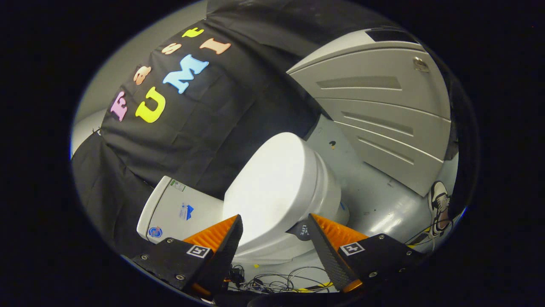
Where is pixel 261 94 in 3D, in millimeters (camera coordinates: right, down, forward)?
(-106, -527, 898)

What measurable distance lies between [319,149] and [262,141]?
43.0 centimetres

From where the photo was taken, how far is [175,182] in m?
0.445

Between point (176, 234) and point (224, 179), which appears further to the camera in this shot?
point (224, 179)

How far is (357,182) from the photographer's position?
0.534m

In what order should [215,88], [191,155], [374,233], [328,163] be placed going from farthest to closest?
[191,155]
[215,88]
[328,163]
[374,233]

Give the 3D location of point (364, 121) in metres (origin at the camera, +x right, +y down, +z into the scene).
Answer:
(0.212, -0.104, 0.276)

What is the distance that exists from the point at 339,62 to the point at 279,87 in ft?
2.865

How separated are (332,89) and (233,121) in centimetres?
80.9

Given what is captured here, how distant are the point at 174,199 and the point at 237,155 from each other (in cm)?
67.8

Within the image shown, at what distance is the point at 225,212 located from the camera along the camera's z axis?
40.6 centimetres

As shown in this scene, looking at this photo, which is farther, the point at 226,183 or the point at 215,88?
the point at 226,183

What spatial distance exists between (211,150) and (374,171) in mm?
1039

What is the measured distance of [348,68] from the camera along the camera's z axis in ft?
0.502

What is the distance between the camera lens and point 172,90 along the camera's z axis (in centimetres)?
73.2

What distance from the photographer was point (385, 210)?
0.373 meters

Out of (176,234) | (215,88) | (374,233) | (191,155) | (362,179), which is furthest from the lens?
(191,155)

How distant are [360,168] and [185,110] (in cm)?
119.0

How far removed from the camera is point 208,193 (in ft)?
3.597

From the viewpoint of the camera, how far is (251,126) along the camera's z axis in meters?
0.965

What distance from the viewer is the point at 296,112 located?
100.4cm

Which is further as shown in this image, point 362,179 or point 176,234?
point 362,179

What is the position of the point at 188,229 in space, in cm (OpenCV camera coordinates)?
(-28.2, 26.0, 32.8)
